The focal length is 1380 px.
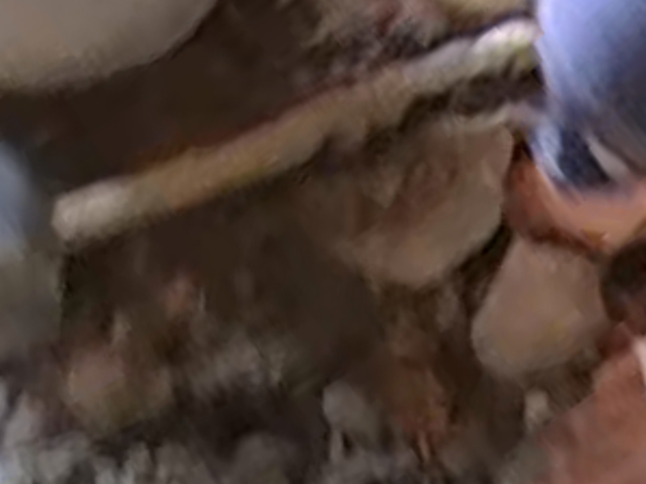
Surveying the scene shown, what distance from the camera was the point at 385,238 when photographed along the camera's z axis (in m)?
0.620

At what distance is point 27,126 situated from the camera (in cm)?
68.0

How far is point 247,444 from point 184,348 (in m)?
0.052

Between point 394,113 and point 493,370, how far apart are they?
12.5 centimetres

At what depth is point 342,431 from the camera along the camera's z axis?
1.991 feet

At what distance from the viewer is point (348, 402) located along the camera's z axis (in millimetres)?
612

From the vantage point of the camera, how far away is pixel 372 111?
65.0cm

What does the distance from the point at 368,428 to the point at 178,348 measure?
0.090 meters

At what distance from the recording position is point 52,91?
674 mm

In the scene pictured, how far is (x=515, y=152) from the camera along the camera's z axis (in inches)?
25.25

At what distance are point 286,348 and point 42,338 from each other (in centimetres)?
10.8

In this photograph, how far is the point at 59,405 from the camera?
599 mm

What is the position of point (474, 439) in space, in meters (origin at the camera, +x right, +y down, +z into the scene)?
(0.064, 0.085, 0.611)

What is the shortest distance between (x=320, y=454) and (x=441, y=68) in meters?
0.192

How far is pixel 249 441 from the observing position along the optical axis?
0.596 metres

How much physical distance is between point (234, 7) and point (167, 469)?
0.917ft

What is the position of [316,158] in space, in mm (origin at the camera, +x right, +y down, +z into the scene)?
(-3, -38, 639)

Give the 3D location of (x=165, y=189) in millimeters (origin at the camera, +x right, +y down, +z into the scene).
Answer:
(-72, -24, 627)
